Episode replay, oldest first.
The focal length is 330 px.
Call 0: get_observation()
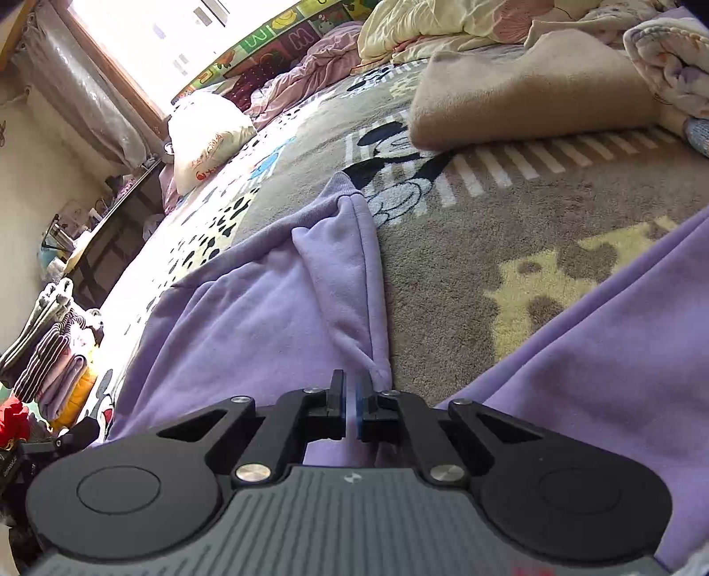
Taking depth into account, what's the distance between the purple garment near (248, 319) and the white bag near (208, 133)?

103.5 cm

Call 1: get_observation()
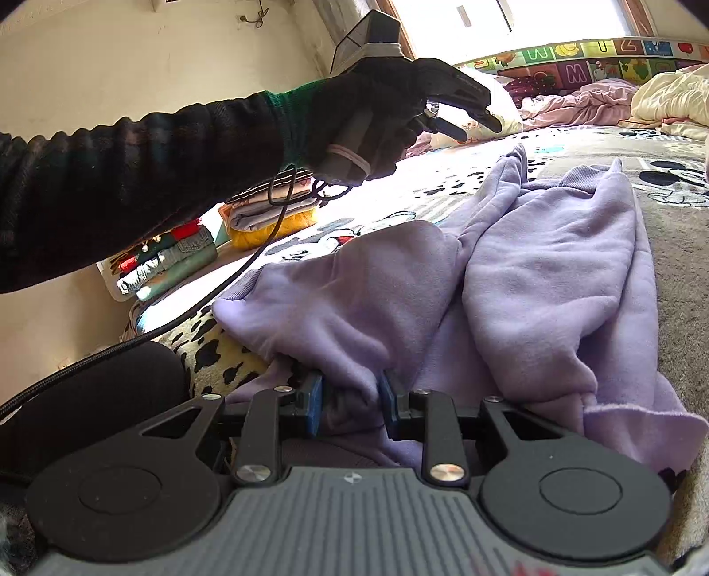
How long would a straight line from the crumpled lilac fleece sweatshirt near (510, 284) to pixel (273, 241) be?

50.6 cm

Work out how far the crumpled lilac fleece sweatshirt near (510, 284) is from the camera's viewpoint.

16.8 cm

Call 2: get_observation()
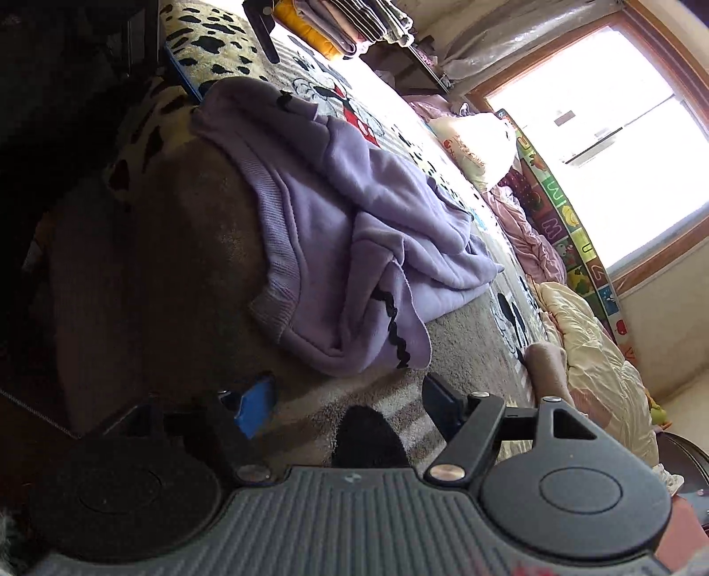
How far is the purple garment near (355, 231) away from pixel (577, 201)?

202.6 cm

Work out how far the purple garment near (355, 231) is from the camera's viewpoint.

22.1 cm

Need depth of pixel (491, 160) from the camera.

121.7 cm

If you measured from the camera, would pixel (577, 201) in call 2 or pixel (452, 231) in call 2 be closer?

pixel (452, 231) in call 2

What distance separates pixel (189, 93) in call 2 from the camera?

19.2 cm

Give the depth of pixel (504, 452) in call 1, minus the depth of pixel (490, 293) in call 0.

-11.5 cm

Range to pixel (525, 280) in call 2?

124.8 cm

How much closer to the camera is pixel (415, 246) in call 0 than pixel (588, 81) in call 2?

114.2 cm

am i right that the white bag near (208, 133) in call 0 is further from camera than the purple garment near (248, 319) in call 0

yes

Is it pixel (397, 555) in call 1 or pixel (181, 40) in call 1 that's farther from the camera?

pixel (181, 40) in call 1

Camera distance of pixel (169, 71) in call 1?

149.9 cm

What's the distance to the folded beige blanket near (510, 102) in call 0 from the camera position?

22.3 cm

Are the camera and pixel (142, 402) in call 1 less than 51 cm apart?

yes

